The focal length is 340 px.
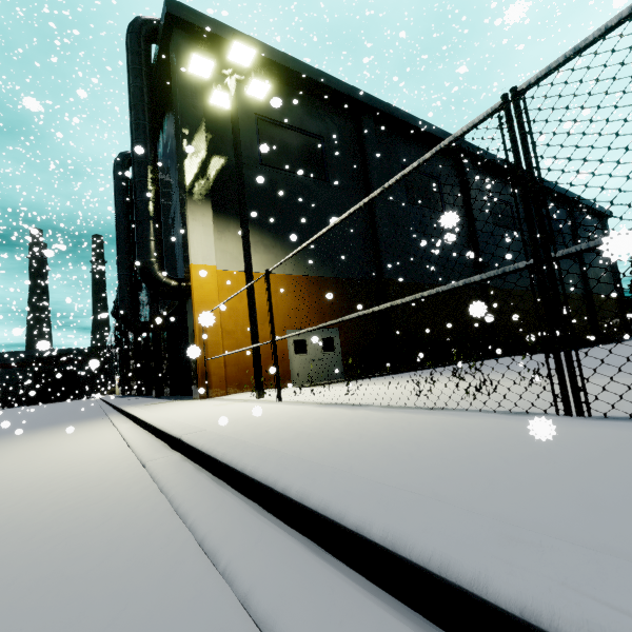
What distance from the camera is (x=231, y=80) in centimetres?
1040

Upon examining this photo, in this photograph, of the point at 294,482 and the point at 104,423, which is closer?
the point at 294,482

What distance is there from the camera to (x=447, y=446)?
94.0 inches

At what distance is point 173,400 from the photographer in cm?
1334

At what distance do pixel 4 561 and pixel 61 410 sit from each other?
27043 millimetres

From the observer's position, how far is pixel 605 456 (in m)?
1.82

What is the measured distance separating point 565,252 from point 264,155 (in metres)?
15.7

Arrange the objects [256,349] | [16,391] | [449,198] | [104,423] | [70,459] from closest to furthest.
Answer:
[70,459]
[256,349]
[104,423]
[449,198]
[16,391]

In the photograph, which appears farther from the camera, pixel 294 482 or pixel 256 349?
pixel 256 349

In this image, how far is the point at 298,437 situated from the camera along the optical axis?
320 cm

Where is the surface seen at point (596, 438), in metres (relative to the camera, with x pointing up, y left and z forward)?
(-0.80, -1.81, 2.14)

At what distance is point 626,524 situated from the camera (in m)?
1.14

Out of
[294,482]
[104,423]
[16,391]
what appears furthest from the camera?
[16,391]

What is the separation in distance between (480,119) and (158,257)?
1261 centimetres

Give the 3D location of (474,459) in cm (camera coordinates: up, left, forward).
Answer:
(-86, -94, 197)

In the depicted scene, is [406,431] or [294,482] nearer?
[294,482]

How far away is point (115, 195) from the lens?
22.5 m

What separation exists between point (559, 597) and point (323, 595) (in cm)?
80

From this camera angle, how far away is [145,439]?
544 cm

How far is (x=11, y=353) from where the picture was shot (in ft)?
226

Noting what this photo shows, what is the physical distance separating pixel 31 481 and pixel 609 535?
5.17 meters

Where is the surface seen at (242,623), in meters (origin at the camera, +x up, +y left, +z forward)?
(-1.16, 0.28, 1.24)

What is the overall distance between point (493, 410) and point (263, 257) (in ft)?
41.8
